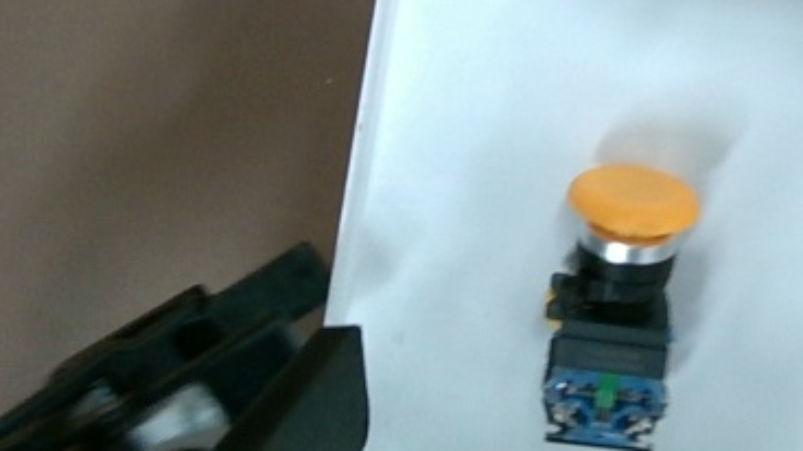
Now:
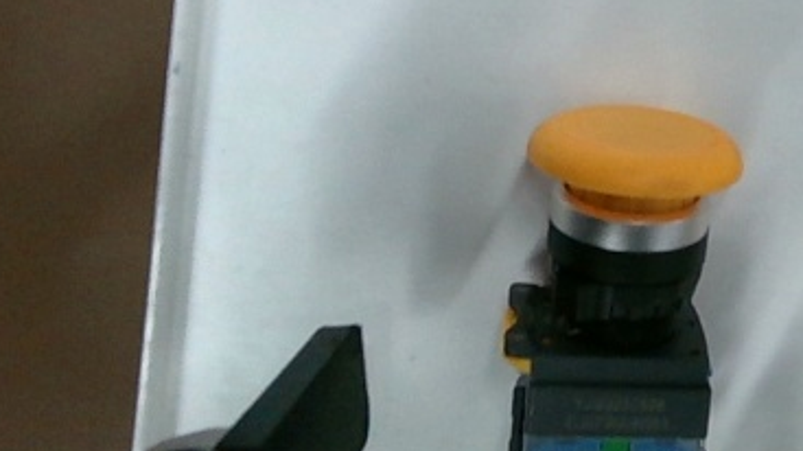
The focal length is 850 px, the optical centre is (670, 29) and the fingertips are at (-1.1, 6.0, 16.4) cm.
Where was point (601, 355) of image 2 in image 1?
[604, 323]
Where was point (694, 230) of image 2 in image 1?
[666, 252]
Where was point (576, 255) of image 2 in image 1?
[591, 261]
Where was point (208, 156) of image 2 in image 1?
[373, 179]
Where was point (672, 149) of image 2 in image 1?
[654, 203]
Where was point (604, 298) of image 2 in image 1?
[606, 289]
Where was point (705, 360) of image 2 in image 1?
[668, 332]
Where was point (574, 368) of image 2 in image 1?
[587, 329]
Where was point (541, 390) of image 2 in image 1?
[566, 341]
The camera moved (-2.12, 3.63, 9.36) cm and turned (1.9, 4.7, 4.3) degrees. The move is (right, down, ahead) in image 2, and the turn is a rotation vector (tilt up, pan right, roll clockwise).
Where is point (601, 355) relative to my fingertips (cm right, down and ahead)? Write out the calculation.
Same point in image 1: (604, 323)
Lens distortion: small
Without the rotation = (604, 323) rotated by (-1.9, -4.7, -4.3) degrees = (556, 365)
Disparity in x = 556 − 601 = -45 px
Pixels from centre = 556 − 670 = -114 px
Depth = (focal length × move right − pixels from centre × move ahead) ÷ disparity = (850 × (-2.12) − (-114) × 9.36) ÷ (-45) = (-1802 − (-1067.04)) ÷ (-45) = -734.96 ÷ (-45) = 16.3 cm
Right of the camera = (x − centre x) × depth ÷ focal length = (601 − 670) × 16.3 ÷ 850 = -1.3 cm
Down from the camera = (y − centre y) × depth ÷ focal length = (355 − 29) × 16.3 ÷ 850 = 6.3 cm
From the fingertips = (right, down, depth) − fingertips = (-1.3, 6.3, 16.3) − (-1.1, 6.0, 16.4) = (-0.2, 0.3, -0.1) cm
Would closing now pinch that exact spot? yes
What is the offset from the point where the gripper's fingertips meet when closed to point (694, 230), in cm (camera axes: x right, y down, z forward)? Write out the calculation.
Same point in image 1: (666, 252)
Lens distortion: small
Without the rotation = (666, 252) rotated by (-1.9, -4.7, -4.3) degrees = (614, 285)
Disparity in x = 614 − 694 = -80 px
Pixels from centre = 614 − 670 = -56 px
Depth = (focal length × move right − pixels from centre × move ahead) ÷ disparity = (850 × (-2.12) − (-56) × 9.36) ÷ (-80) = (-1802 − (-524.16)) ÷ (-80) = -1277.84 ÷ (-80) = 16.0 cm
Right of the camera = (x − centre x) × depth ÷ focal length = (694 − 670) × 16.0 ÷ 850 = 0.5 cm
Down from the camera = (y − centre y) × depth ÷ focal length = (230 − 29) × 16.0 ÷ 850 = 3.8 cm
From the fingertips = (right, down, depth) − fingertips = (0.5, 3.8, 16.0) − (-1.1, 6.0, 16.4) = (1.6, -2.2, -0.4) cm
Would closing now pinch that exact spot? no
